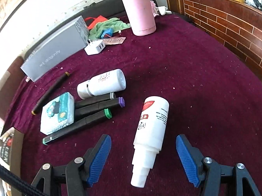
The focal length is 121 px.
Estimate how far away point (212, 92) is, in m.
0.150
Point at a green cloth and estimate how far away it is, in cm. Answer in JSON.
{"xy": [107, 26], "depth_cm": 35.4}
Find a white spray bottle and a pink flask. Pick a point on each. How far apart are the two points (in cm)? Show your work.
White spray bottle: pixel (152, 138), depth ≈ 10.9 cm
Pink flask: pixel (139, 9), depth ≈ 21.8 cm
Offset across the image ≈ 26.0 cm
Depth offset = 21.8 − 10.9 = 10.9 cm
Distance = √(offset across the image² + depth offset²) = √(26.0² + 10.9²) = 28.2 cm
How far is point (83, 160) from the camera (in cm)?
7.2
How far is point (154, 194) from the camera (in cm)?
10.1
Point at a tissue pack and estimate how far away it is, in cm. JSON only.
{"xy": [58, 113], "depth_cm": 15.0}
